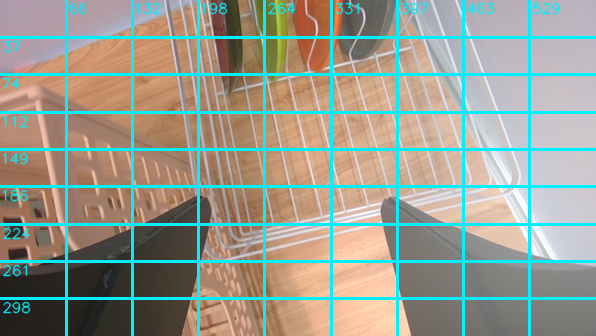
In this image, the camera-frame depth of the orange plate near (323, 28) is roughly 0.339 m.
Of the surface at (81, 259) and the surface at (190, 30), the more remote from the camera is the surface at (190, 30).
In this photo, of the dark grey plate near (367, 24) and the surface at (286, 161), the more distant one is the surface at (286, 161).
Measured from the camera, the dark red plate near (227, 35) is 0.312 m away.
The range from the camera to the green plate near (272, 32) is 0.323 m.
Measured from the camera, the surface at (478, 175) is 0.398 m away.
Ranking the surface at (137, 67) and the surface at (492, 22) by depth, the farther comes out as the surface at (137, 67).
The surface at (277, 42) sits 0.319 m from the camera.
